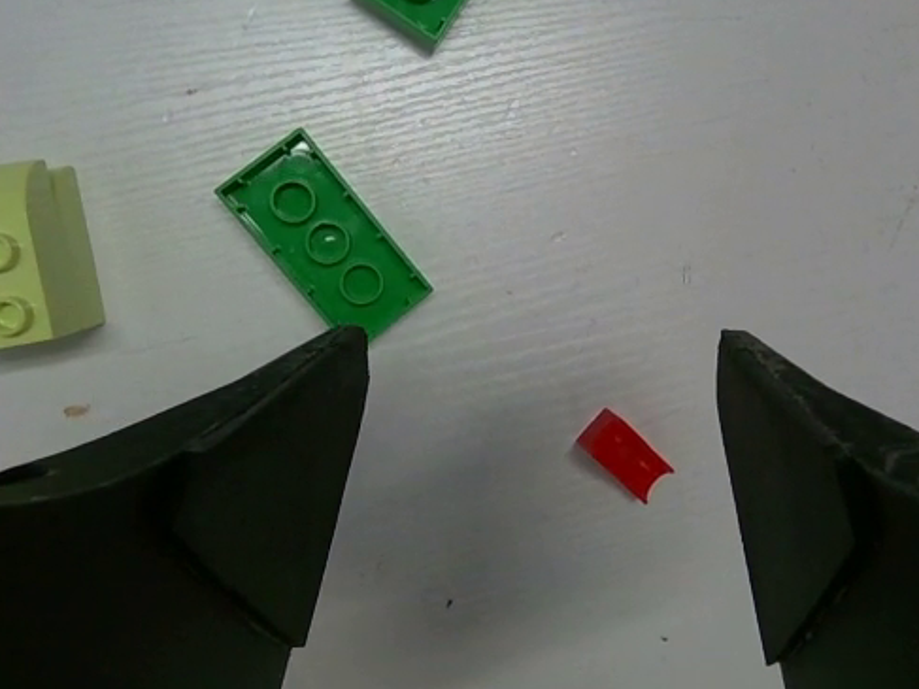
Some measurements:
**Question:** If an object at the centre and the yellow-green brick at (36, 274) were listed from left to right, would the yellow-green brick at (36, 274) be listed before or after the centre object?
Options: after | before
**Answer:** before

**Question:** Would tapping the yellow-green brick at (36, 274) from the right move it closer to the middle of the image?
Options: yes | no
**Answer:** no

